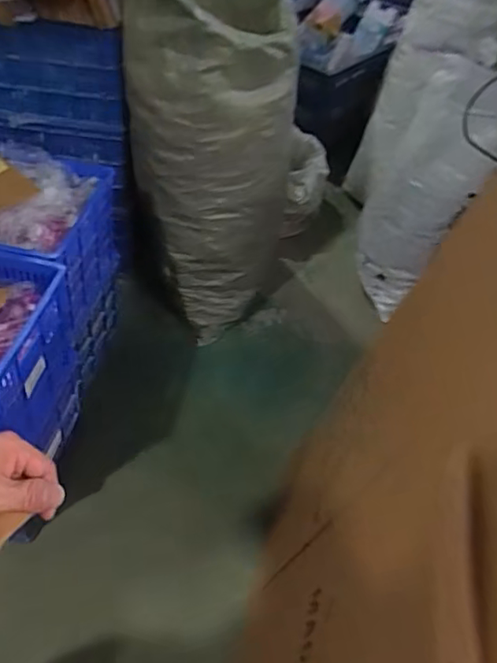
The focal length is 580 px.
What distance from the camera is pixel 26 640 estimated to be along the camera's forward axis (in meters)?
1.239

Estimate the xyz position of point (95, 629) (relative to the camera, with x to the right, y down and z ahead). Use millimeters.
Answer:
(-330, 641, 1239)

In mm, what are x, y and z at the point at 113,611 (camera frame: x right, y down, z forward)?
(-297, 611, 1260)

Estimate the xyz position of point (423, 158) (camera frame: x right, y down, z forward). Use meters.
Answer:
(0.498, -0.498, 1.691)

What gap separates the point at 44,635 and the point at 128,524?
0.289 m

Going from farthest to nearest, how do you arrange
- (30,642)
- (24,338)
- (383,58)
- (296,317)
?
(383,58)
(296,317)
(30,642)
(24,338)

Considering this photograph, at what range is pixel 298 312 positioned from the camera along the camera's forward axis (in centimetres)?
188.9

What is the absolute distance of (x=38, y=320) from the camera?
1048 mm

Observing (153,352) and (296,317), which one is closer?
(153,352)

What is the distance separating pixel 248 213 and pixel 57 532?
0.956 m

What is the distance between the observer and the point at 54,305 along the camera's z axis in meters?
1.115

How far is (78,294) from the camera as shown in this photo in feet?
4.323

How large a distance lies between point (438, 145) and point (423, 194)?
0.475 feet

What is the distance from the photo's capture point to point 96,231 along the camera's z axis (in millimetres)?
1333

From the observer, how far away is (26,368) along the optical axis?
104.6 cm

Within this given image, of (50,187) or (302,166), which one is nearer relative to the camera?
(50,187)

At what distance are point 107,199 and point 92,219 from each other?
0.274ft

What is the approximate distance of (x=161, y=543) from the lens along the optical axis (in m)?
1.358

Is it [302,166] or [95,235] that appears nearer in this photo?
[95,235]

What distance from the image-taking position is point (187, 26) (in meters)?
1.197

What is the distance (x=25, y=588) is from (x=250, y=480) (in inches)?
22.67

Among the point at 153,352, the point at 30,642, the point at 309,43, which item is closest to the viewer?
the point at 30,642

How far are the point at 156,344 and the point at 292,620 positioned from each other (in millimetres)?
869
